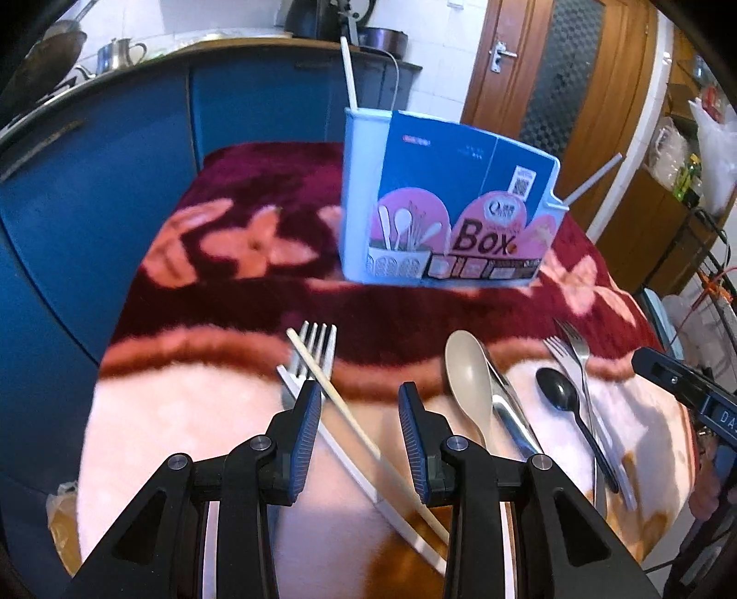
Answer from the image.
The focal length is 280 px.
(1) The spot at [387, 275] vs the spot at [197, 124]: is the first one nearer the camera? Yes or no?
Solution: Yes
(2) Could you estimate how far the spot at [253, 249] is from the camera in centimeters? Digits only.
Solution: 22.5
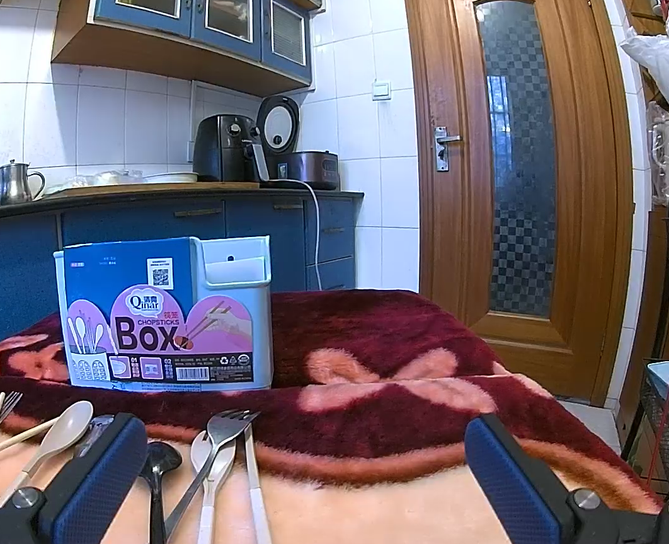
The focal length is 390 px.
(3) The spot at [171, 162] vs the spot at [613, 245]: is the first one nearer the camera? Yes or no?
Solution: No
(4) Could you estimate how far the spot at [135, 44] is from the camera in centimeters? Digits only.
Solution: 96.1
